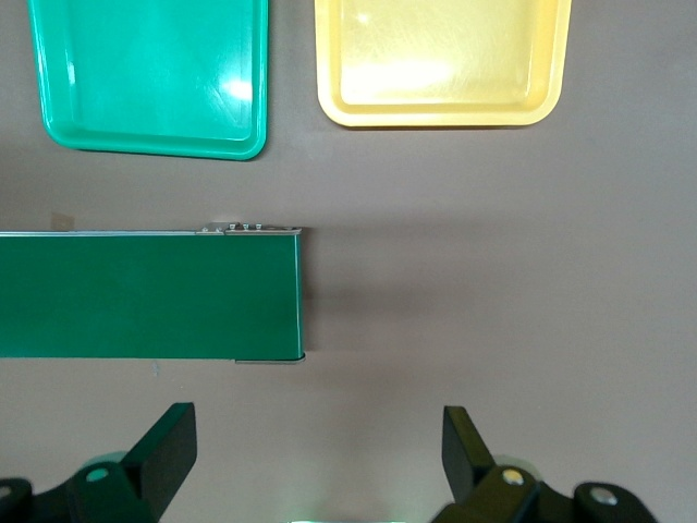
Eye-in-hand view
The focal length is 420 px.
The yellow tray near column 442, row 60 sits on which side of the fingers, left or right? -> right
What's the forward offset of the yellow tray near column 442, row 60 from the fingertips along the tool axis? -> around 33.8 cm
